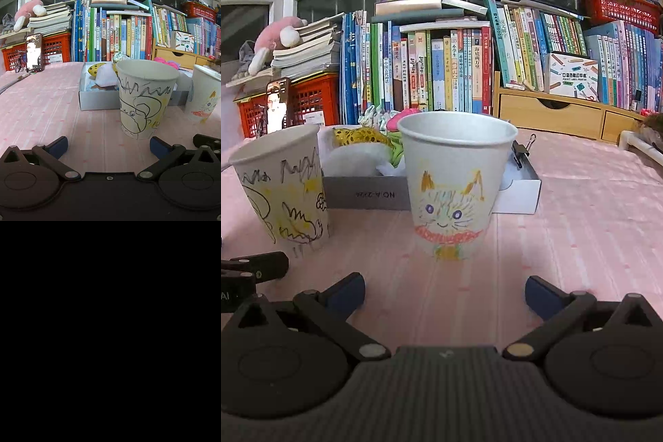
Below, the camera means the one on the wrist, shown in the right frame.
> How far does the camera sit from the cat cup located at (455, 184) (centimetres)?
Approximately 13.9 centimetres
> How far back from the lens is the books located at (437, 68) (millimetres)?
Approximately 510 millimetres
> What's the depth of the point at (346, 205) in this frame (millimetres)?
Approximately 230 millimetres
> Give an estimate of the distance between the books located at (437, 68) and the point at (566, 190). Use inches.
Approximately 17.0 inches
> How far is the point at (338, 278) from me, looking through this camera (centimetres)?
Approximately 15.9 centimetres
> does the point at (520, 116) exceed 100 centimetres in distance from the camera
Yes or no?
No
